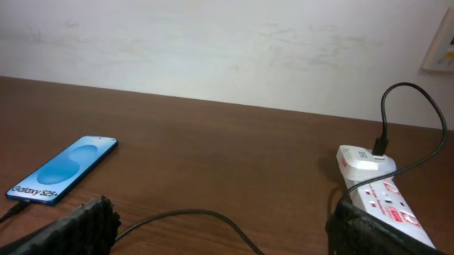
To bring the tool in line with the white plug block seen at 377,197, nudge it right.
The phone seen at 45,187 is at a depth of 319 millimetres.
In this image, the phone seen at 45,187 sits on the gripper's left.
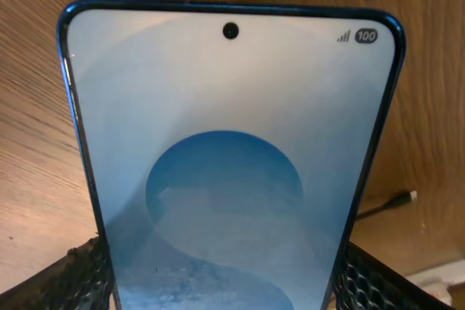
The phone seen at 229,95 is at a depth of 66 millimetres.
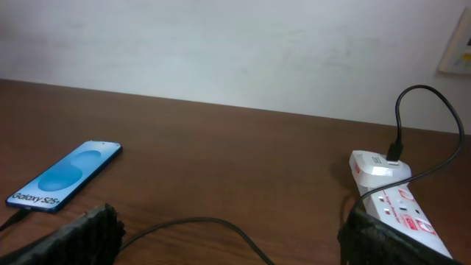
The phone seen at 51,190 is at a depth of 325 millimetres.
